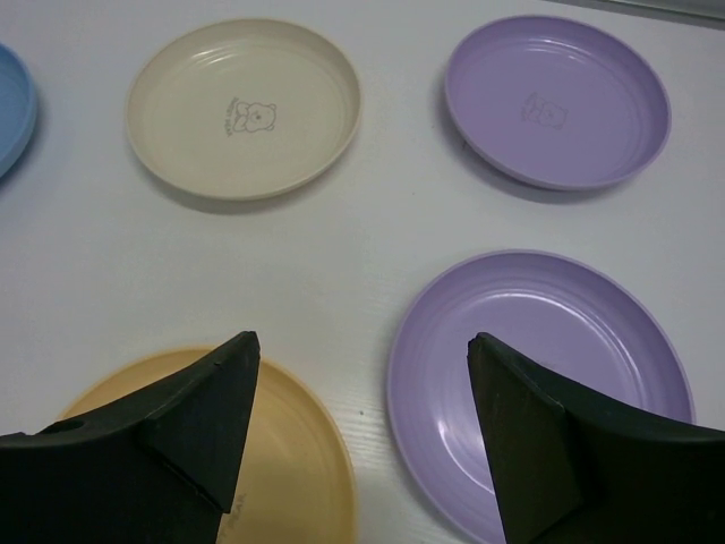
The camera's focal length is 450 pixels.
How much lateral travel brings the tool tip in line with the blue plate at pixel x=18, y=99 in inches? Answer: 12.0 in to the left
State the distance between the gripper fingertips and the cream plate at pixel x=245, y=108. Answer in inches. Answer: Approximately 12.6 in
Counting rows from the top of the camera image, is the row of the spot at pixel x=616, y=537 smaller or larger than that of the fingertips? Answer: Larger
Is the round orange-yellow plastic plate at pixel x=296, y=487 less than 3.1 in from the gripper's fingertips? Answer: Nope
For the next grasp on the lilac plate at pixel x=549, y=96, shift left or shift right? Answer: Right
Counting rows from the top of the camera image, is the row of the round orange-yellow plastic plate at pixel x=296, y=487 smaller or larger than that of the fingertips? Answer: Larger
